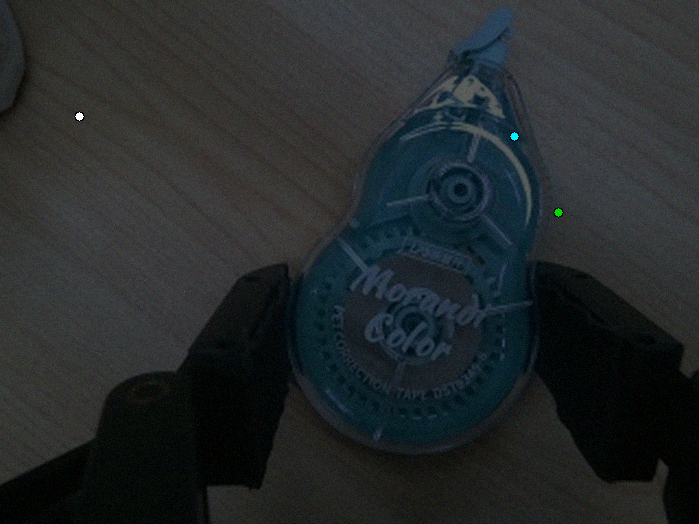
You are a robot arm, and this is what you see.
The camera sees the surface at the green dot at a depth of 0.108 m.
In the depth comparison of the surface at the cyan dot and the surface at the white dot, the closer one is the surface at the cyan dot.
